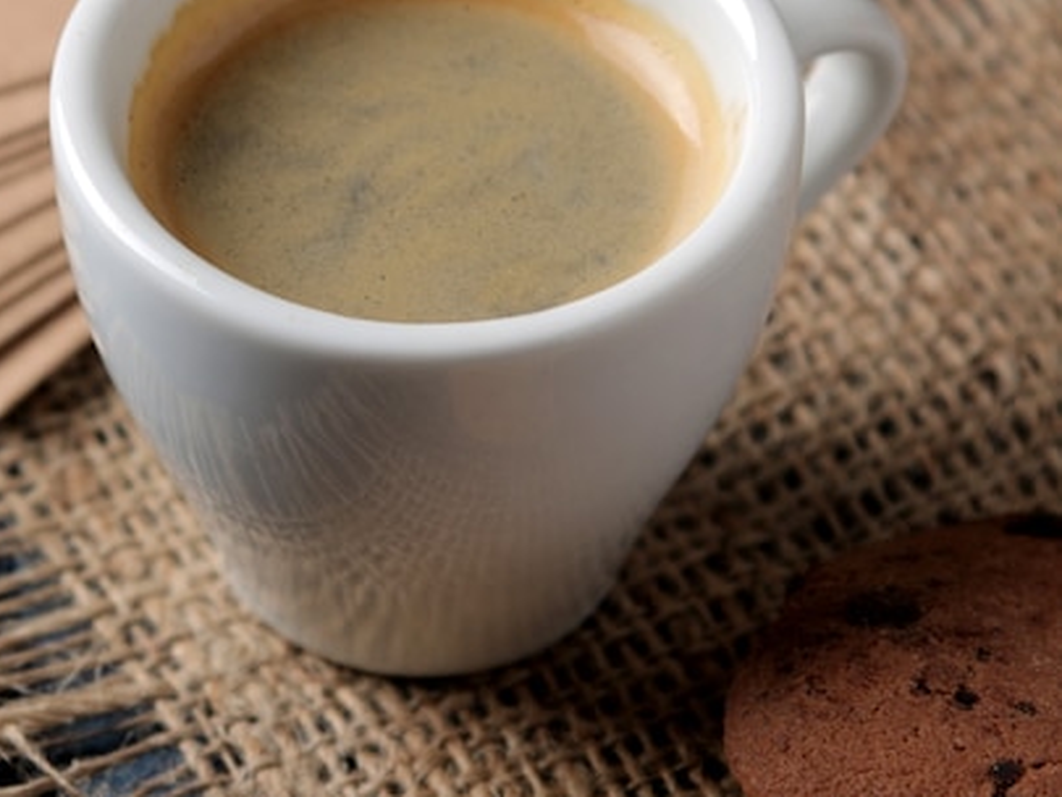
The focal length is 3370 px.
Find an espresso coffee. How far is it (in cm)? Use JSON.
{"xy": [423, 129], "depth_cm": 29.9}
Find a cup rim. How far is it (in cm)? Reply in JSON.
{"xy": [386, 336], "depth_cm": 26.9}
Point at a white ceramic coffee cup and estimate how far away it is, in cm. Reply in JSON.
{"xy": [486, 407], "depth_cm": 27.3}
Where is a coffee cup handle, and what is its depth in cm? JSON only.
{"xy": [837, 72], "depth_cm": 31.3}
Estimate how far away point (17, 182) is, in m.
0.356
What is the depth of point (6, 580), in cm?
32.6
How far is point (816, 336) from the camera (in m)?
0.342
